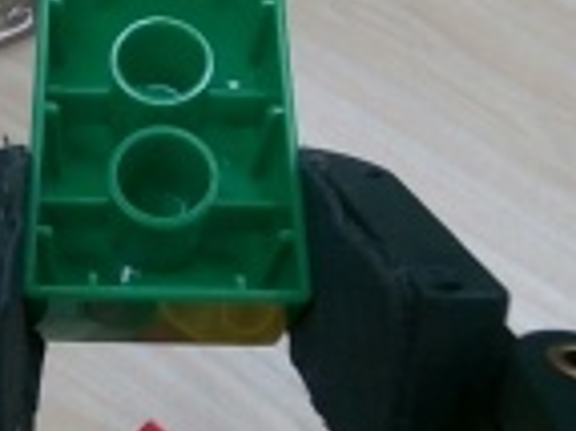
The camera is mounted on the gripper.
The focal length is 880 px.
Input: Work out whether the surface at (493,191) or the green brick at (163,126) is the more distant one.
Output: the surface at (493,191)
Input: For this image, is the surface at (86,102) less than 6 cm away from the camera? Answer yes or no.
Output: no
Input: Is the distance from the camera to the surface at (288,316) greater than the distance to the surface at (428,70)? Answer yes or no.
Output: no
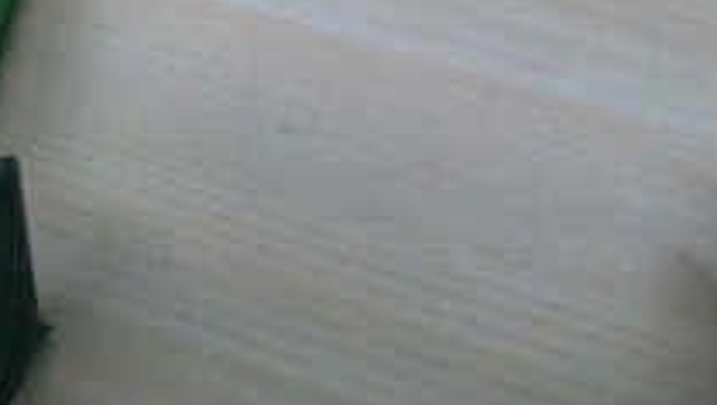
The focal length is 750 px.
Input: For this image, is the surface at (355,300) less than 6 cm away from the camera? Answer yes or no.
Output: no
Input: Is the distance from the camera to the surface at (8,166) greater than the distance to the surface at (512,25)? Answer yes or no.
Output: no
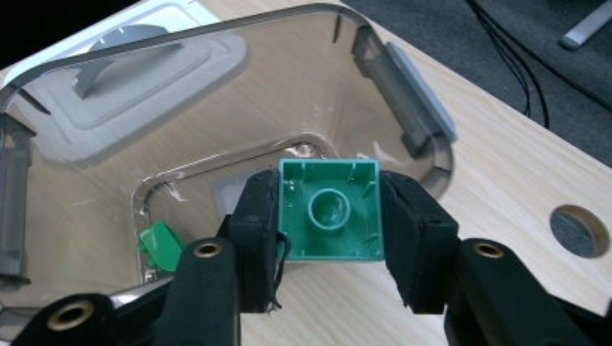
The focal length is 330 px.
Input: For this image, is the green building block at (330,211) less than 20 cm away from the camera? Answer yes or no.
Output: yes
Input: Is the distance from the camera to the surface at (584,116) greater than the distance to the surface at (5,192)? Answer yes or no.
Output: yes
